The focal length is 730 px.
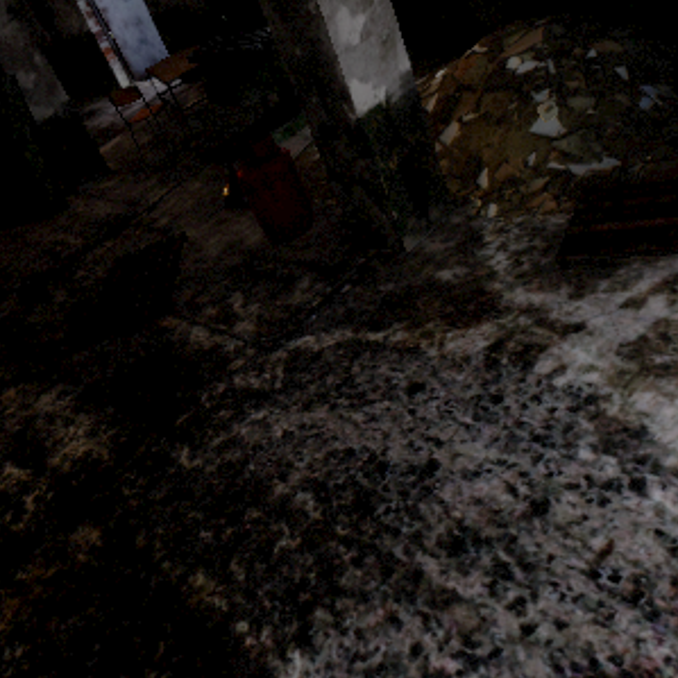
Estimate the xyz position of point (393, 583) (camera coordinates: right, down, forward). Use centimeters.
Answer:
(22, 106, 314)

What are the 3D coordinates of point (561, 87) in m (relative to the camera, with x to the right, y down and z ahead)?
(1.58, -1.82, 5.52)

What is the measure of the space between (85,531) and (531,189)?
3.78 metres

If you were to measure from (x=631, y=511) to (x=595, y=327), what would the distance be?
3.98ft

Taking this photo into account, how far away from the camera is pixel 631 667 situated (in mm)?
2577

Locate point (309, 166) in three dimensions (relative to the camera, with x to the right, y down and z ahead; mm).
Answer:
(-325, -1708, 7255)

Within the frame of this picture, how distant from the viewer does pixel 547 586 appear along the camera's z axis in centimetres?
291

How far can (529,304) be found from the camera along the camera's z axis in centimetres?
434

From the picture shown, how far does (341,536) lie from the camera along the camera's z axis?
344 cm

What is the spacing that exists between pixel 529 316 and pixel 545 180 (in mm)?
1459

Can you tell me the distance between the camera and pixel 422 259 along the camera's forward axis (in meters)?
5.14

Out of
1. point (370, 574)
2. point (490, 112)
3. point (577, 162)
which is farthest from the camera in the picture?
point (490, 112)

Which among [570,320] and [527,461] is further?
[570,320]

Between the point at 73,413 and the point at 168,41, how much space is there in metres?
8.77

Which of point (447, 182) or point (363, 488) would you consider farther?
point (447, 182)

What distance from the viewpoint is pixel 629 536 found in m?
2.97

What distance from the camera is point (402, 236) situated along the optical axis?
5.21 m

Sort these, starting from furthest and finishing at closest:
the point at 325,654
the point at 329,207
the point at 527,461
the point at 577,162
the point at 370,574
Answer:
the point at 329,207
the point at 577,162
the point at 527,461
the point at 370,574
the point at 325,654

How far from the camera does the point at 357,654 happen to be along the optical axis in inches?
116

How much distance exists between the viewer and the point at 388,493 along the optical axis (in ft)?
11.7

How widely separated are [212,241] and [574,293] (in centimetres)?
357

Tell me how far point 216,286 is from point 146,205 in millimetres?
2806

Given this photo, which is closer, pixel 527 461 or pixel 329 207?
pixel 527 461
